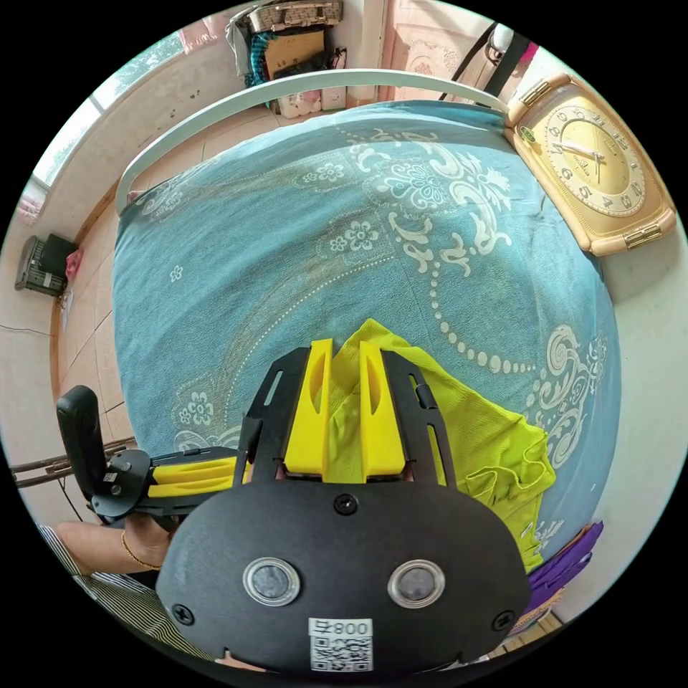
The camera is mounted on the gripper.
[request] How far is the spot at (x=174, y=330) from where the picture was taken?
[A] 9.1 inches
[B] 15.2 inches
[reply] [A] 9.1 inches
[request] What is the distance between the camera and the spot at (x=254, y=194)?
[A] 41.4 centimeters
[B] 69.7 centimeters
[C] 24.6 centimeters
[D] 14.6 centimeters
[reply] [C] 24.6 centimeters
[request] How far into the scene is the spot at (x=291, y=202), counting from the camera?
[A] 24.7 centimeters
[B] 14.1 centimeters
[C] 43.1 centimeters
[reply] [A] 24.7 centimeters
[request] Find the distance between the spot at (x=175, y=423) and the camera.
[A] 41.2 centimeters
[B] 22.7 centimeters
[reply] [B] 22.7 centimeters
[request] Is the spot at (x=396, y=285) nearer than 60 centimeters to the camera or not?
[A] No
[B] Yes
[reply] [B] Yes
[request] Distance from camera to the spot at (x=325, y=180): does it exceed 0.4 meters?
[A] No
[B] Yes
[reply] [A] No
